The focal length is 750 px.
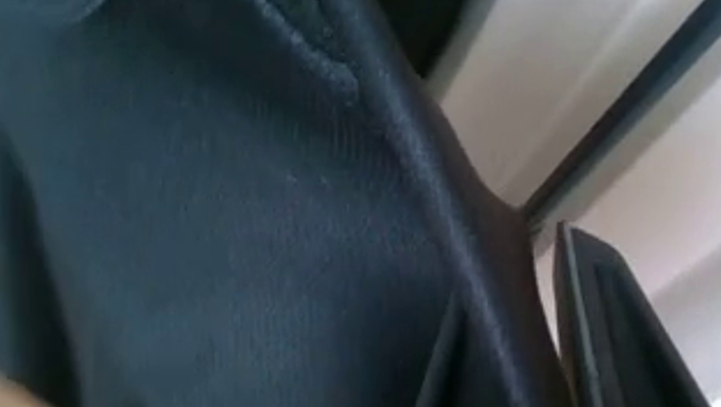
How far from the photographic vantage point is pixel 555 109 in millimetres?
722

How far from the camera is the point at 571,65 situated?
0.679m

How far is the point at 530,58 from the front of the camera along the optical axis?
699mm

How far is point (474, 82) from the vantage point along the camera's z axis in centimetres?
76.6

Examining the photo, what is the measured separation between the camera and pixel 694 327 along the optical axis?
0.715 m

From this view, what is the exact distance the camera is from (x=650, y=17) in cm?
60.5

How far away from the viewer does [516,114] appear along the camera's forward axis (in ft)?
2.475

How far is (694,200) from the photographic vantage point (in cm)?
66.7

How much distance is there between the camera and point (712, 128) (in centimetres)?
61.8
